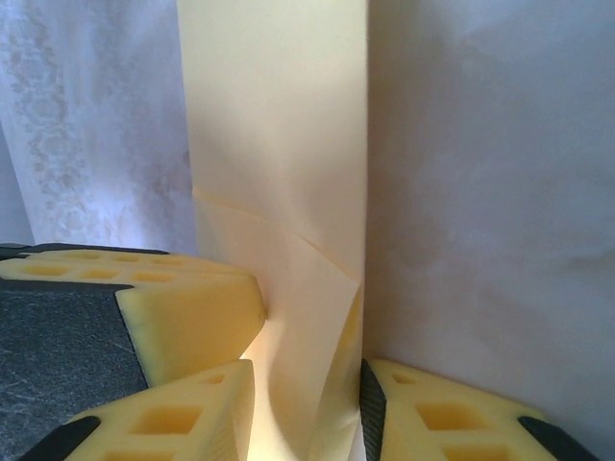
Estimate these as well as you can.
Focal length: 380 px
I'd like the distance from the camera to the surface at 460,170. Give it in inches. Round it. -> About 3 inches
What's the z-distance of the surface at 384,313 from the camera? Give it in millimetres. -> About 87 millimetres
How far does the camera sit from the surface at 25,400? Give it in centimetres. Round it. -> About 7 centimetres
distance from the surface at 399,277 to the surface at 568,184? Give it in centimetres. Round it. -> About 4 centimetres
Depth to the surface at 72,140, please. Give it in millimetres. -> About 251 millimetres
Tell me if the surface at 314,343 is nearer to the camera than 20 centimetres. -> Yep
